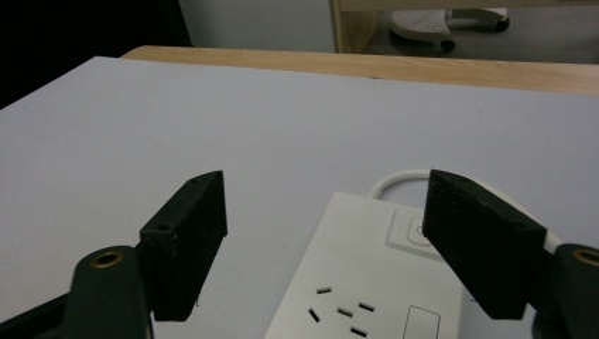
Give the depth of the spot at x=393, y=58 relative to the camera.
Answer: ~41.9 centimetres
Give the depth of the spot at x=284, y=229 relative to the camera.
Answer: ~22.7 centimetres
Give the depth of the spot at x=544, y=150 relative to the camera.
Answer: ~23.4 centimetres
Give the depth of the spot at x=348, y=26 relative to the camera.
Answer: ~142.5 centimetres
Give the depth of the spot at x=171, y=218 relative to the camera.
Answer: ~7.2 centimetres
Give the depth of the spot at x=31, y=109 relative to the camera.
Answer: ~48.1 centimetres
